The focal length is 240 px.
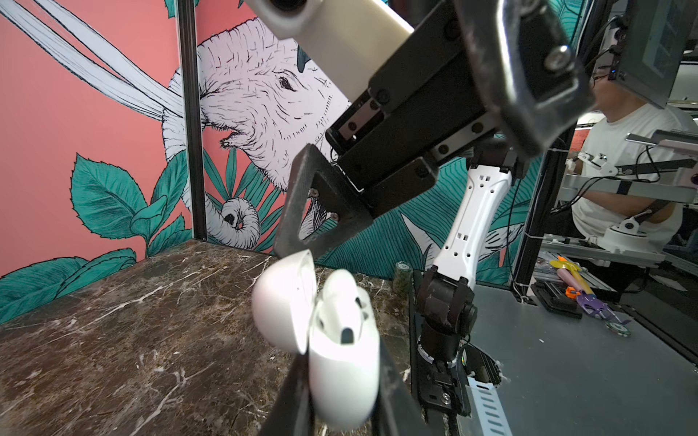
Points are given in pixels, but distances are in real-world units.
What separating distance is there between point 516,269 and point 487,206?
0.385m

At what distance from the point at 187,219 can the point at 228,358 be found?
0.614 metres

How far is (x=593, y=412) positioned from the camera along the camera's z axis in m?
0.371

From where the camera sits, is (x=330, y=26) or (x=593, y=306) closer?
(x=330, y=26)

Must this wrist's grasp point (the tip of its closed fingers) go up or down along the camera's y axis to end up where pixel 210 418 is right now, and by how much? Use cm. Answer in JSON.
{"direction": "down", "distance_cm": 20.4}

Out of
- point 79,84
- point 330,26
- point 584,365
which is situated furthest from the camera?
point 79,84

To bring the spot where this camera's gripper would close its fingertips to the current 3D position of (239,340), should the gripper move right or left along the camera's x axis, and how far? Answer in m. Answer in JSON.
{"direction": "left", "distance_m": 0.187}

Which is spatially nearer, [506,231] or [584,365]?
[584,365]

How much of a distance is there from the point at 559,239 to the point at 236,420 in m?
1.361

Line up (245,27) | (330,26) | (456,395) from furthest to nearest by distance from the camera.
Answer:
(245,27), (330,26), (456,395)

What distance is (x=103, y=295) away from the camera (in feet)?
1.717

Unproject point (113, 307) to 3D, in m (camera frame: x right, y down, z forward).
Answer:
(-0.461, 0.181, 0.492)

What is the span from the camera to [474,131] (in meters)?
0.135

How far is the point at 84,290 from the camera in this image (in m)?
0.532

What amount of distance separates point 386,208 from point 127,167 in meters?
0.786

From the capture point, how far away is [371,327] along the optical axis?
0.246 feet

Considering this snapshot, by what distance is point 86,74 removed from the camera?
0.552 m

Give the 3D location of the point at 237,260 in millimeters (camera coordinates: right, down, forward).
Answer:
(-306, 134, 714)

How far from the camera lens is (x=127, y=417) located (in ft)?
1.027

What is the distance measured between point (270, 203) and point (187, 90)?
1.419 feet

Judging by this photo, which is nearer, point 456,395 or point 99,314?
point 456,395

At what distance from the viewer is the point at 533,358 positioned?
45.8 centimetres

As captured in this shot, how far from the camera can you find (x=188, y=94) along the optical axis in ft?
2.617

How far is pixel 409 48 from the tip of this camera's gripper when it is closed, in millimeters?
127

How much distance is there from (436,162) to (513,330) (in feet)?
1.818

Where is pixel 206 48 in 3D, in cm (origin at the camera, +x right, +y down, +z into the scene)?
(-43.4, -48.4, 77.8)

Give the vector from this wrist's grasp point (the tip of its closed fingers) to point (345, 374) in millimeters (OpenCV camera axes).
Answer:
(1, -11, -33)
